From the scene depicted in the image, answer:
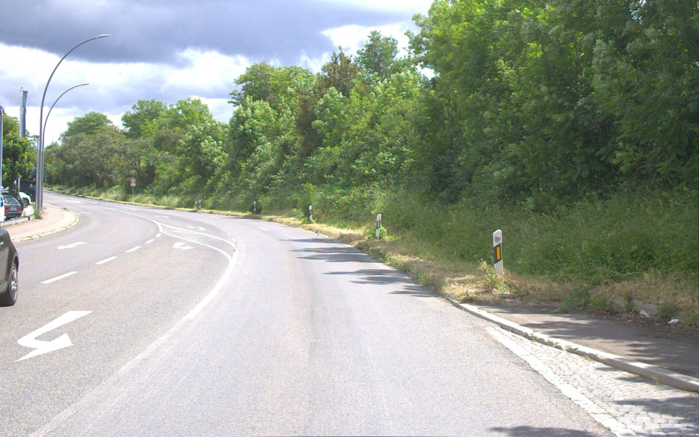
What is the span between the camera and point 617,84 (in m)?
22.1

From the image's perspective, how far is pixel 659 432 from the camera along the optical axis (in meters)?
8.34

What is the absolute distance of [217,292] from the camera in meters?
19.6

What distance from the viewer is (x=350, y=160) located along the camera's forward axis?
6752 centimetres

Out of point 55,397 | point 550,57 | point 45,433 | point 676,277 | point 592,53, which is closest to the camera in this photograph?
point 45,433

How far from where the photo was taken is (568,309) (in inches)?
648

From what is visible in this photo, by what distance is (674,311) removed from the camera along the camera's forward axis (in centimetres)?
1559

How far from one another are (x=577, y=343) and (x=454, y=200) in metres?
24.6

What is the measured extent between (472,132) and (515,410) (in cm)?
2770

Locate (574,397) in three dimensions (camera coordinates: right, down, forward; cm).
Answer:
(179, 143, 983)

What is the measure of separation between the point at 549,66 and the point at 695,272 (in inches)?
370

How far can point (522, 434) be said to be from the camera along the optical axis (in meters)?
8.09

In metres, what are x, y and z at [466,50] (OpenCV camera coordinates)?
(3.29, -4.47, 34.37)

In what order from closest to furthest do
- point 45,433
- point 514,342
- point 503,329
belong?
point 45,433 < point 514,342 < point 503,329

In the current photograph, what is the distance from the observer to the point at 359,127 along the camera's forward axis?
231ft

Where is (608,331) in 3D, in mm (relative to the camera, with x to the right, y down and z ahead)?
(2970, 1332, 14191)

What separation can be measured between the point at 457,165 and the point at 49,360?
26293mm

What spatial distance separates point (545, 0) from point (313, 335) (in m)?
14.0

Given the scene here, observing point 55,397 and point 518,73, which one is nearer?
point 55,397

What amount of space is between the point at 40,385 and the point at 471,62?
24.5 m

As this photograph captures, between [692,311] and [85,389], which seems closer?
[85,389]

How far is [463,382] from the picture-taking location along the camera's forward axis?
10.4m

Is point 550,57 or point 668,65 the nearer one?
point 668,65
